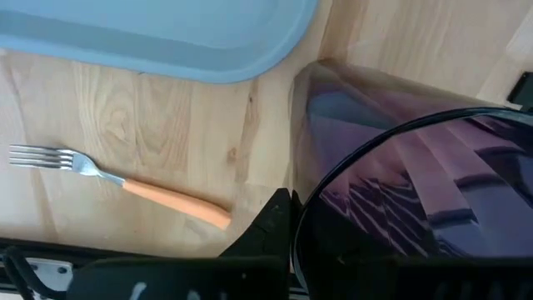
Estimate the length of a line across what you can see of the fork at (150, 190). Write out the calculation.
Actual size ≈ 21.9 cm
Opposite edges: (9, 147), (230, 215)
Size in the image = √((230 - 9)² + (215 - 147)²) = 231 px
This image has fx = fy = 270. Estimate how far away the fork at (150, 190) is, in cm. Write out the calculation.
Distance from the camera = focal length × actual size / size in the image = 270 × 21.9 / 231 = 25.6 cm
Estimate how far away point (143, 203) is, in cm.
28.8
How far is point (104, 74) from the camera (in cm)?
21.9
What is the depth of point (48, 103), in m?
0.23
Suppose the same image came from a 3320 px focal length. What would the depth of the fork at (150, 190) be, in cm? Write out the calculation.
Distance from the camera = focal length × actual size / size in the image = 3320 × 21.9 / 231 = 314.8 cm
